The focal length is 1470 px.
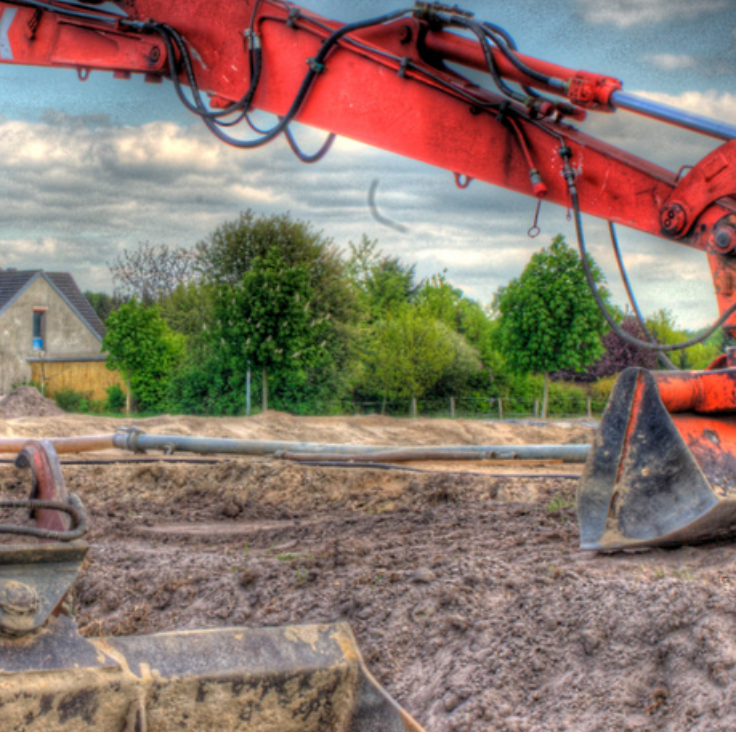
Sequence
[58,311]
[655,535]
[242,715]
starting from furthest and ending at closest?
[58,311]
[655,535]
[242,715]

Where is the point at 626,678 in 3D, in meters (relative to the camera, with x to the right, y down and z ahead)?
(0.81, 0.99, 4.95)

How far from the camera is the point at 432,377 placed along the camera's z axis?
124ft

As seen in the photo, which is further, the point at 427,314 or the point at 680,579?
the point at 427,314

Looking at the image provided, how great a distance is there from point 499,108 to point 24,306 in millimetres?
42658

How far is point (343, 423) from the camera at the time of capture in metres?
23.7

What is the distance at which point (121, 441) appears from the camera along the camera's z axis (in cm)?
1436

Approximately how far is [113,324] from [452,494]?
28.1m

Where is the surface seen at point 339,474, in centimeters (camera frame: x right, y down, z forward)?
(-25, 88, 1215)

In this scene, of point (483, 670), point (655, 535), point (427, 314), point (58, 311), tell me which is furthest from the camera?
point (58, 311)

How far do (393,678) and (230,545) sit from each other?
3364 millimetres

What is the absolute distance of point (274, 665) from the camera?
4407 millimetres

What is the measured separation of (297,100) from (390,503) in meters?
4.49

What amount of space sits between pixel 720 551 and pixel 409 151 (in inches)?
91.4

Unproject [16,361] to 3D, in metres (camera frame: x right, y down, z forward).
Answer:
(-11.31, -0.12, 46.57)

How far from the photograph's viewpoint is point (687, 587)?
5.36 m

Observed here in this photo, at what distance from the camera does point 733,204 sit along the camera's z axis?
22.3 ft

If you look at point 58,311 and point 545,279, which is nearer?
point 545,279

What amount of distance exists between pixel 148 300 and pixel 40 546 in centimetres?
4737

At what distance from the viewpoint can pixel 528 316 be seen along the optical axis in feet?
133

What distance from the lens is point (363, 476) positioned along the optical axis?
12.1m

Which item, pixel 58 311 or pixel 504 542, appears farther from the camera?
pixel 58 311

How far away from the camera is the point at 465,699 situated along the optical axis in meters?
5.12
